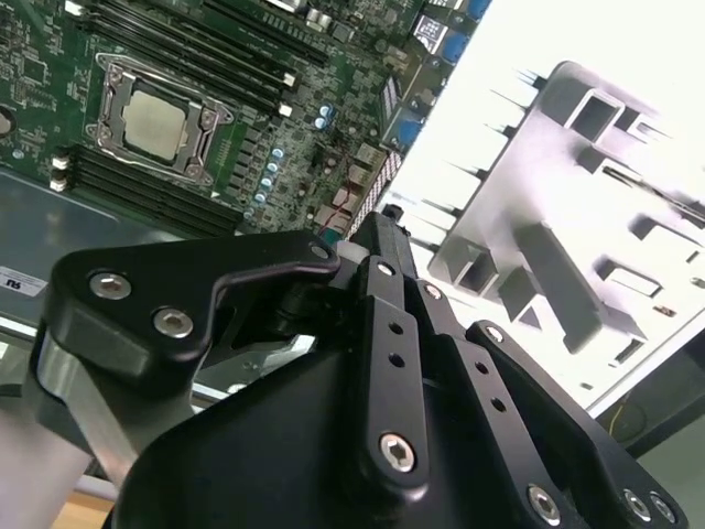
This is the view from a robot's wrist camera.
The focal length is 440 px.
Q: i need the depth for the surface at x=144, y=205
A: ~37 cm
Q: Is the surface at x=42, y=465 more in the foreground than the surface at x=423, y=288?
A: no
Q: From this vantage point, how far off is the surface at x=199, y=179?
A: ~35 cm
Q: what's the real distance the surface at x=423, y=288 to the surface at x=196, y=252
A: ~7 cm
